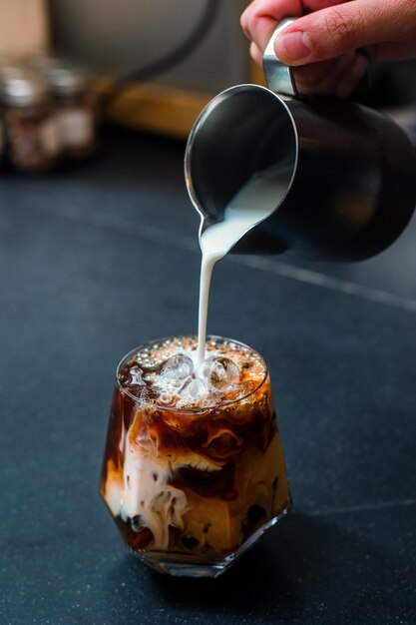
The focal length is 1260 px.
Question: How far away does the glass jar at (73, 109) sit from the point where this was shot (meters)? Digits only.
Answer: 1.353

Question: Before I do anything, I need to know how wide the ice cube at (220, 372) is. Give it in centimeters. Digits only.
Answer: 1.9

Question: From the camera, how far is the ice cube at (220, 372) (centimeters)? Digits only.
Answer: 64.8

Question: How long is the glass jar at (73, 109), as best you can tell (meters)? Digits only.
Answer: 0.103

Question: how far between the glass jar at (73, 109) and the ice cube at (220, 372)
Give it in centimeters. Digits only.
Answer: 76.2

